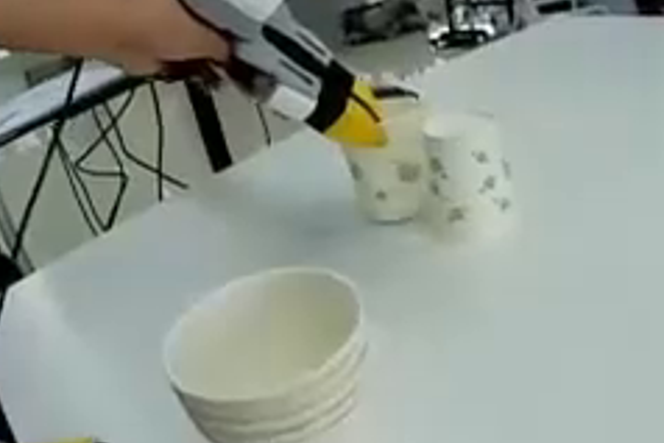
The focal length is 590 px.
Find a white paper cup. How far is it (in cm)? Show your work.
Position in the image: (470, 207)
Opposite edges: (431, 178), (511, 178)
Size in the image = 511 - 431 = 80 px
Real size ≈ 5.9 cm
Depth = focal length · real size / size in the image = 590 · 5.9 / 80 = 43.5 cm
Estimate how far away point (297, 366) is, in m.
0.208
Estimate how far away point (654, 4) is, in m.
2.196
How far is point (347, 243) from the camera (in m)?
0.464
